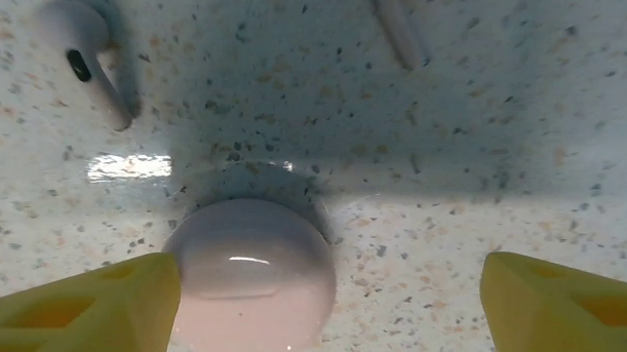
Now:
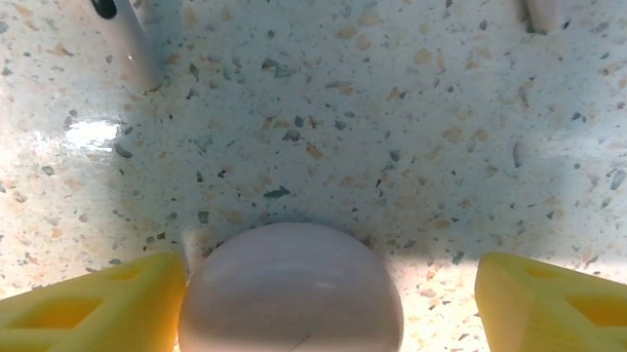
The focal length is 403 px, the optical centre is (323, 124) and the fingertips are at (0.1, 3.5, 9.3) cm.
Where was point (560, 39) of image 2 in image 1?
[432, 72]
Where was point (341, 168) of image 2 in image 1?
[275, 181]
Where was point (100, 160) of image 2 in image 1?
[91, 183]
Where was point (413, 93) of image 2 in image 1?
[322, 120]
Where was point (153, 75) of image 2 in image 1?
[124, 117]
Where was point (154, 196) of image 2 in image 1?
[133, 209]
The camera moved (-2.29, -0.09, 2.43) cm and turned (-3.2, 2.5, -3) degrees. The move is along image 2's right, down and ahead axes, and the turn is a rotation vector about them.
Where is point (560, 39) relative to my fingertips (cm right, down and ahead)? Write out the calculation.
Same point in image 1: (432, 72)
Lens distortion: small
Without the rotation = (432, 72) rotated by (3.2, -2.5, 3) degrees = (417, 55)
Shift in x = 417 - 560 = -143 px
Pixels from centre = 417 - 323 = 94 px
Depth = (focal length * move right - pixels from centre * move ahead) / shift = (403 * (-2.29) - 94 * 2.43) / (-143) = (-922.87 - 228.42) / (-143) = -1151.29 / (-143) = 8.1 cm
Right of the camera = (x - centre x) * depth / focal length = (560 - 323) * 8.1 / 403 = 4.8 cm
Down from the camera = (y - centre y) * depth / focal length = (39 - 124) * 8.1 / 403 = -1.7 cm
From the fingertips = (right, down, depth) - fingertips = (4.8, -1.7, 8.1) - (0.1, 3.5, 9.3) = (4.7, -5.2, -1.2) cm
Between the fingers? no
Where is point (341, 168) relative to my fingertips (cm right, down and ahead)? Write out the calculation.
Same point in image 1: (275, 181)
Lens distortion: small
Without the rotation = (275, 181) rotated by (3.2, -2.5, 3) degrees = (255, 155)
Shift in x = 255 - 341 = -86 px
Pixels from centre = 255 - 323 = -68 px
Depth = (focal length * move right - pixels from centre * move ahead) / shift = (403 * (-2.29) - (-68) * 2.43) / (-86) = (-922.87 - (-165.24)) / (-86) = -757.63 / (-86) = 8.8 cm
Right of the camera = (x - centre x) * depth / focal length = (341 - 323) * 8.8 / 403 = 0.4 cm
Down from the camera = (y - centre y) * depth / focal length = (168 - 124) * 8.8 / 403 = 1.0 cm
From the fingertips = (right, down, depth) - fingertips = (0.4, 1.0, 8.8) - (0.1, 3.5, 9.3) = (0.3, -2.5, -0.5) cm
Between the fingers? no
